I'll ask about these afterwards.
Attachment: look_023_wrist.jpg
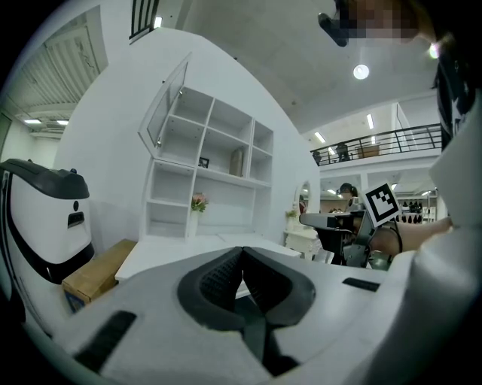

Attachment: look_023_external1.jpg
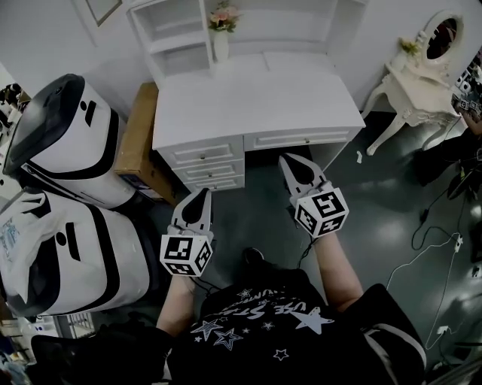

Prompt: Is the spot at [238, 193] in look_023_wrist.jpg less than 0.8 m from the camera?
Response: No.

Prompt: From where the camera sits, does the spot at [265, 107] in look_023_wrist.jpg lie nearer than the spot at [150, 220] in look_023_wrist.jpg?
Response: No.

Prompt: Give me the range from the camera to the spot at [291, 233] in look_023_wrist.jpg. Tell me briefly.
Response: 1.45 m or so.

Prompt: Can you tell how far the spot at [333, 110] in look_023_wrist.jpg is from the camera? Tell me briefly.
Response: 3.52 m or so.

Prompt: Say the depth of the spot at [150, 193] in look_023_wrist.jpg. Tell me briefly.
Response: 0.61 m or so.

